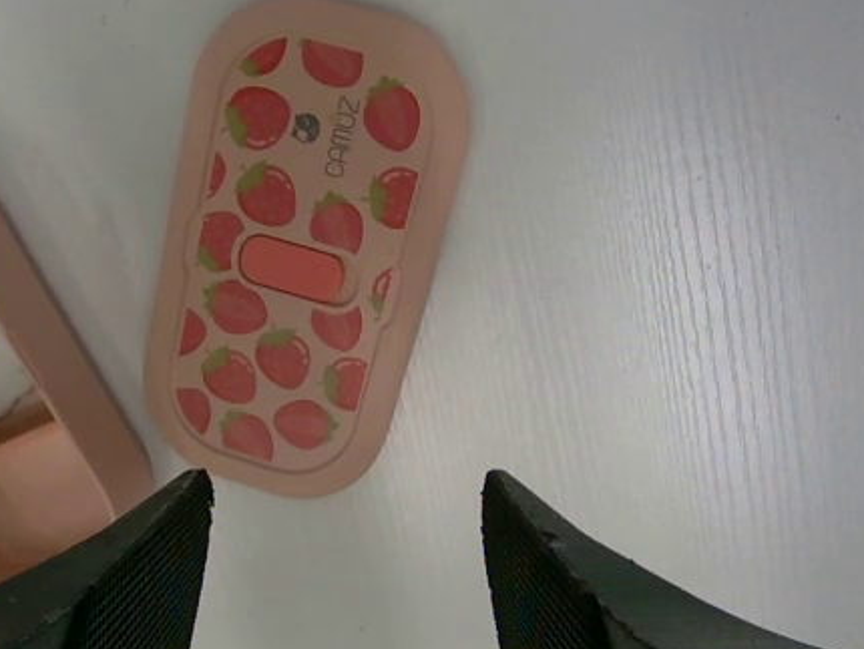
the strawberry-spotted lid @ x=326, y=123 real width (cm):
10.2
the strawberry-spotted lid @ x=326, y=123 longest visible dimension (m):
0.185
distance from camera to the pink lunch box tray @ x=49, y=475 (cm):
35.1
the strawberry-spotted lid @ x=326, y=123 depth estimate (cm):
28.0
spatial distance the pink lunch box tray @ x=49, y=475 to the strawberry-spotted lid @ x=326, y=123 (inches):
7.8
